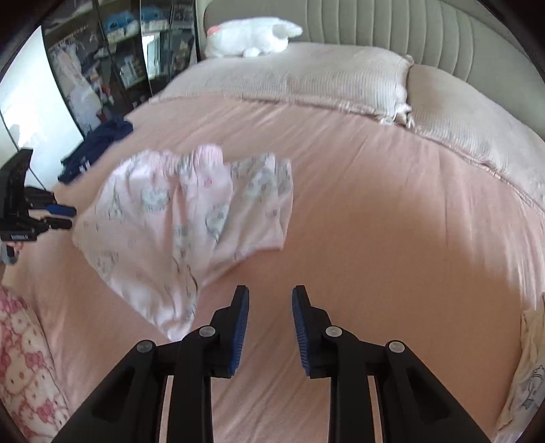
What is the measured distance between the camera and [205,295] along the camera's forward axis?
5.99 inches

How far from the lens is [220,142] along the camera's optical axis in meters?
0.290

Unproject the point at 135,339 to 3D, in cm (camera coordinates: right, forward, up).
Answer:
(-12.0, 13.6, -9.2)

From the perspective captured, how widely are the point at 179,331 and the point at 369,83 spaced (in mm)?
469

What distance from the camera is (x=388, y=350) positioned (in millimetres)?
60

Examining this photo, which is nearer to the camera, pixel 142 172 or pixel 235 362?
pixel 235 362

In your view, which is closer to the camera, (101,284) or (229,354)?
(229,354)

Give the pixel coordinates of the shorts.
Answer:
[176, 217]

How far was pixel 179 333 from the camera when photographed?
125mm

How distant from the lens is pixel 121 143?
361mm

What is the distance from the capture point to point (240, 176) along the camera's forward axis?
19.6 cm

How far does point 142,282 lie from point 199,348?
11.8 cm

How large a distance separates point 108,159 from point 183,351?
0.467 m

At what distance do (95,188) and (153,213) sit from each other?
24.1 cm

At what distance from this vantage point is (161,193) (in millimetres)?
199

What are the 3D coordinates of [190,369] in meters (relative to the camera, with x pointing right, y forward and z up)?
(-0.027, 0.054, -0.044)

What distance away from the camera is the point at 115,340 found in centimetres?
13.8

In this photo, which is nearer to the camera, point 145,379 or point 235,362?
point 145,379
